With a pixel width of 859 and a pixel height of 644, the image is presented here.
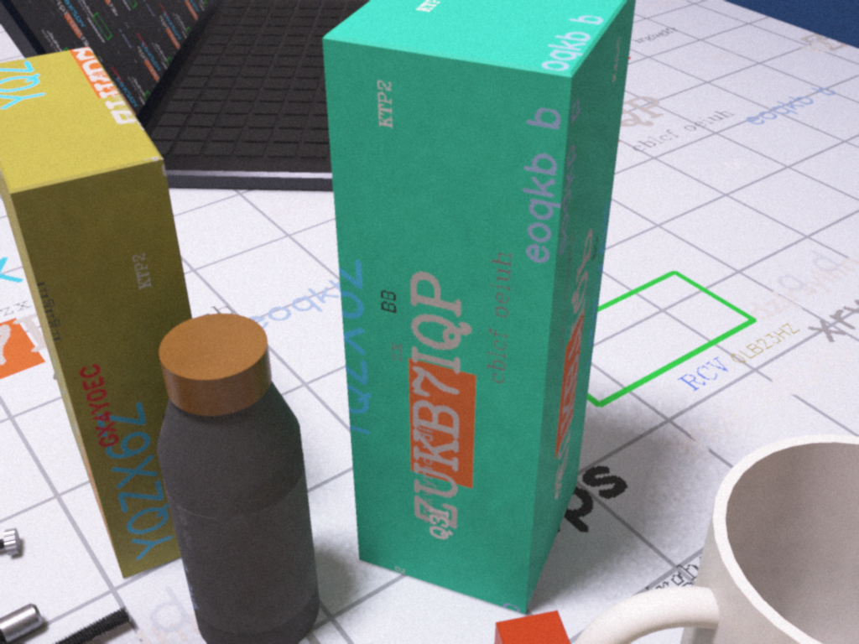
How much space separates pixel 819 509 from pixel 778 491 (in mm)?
17

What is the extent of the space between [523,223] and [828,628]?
0.174m

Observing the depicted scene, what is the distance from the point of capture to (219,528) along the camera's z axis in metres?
0.294

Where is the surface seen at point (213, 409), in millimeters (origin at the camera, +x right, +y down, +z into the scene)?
(-59, 24, 274)

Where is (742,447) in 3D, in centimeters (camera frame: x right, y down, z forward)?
(13.0, 5.2, 41.4)

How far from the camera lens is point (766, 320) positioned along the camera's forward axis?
0.483 m

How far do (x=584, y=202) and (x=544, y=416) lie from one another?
0.211ft

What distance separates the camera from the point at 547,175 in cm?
24.5

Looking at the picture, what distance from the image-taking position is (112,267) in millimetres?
291

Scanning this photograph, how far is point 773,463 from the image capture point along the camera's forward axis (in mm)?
277

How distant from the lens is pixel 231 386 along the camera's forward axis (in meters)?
0.271

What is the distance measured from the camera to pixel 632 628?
250 millimetres

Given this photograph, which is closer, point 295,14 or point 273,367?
point 273,367

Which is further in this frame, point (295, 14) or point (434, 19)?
point (295, 14)

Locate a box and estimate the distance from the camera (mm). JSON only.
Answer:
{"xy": [97, 278], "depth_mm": 290}

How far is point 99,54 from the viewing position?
1.961ft

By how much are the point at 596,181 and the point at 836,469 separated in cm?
10.6

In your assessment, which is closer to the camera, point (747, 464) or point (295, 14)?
point (747, 464)
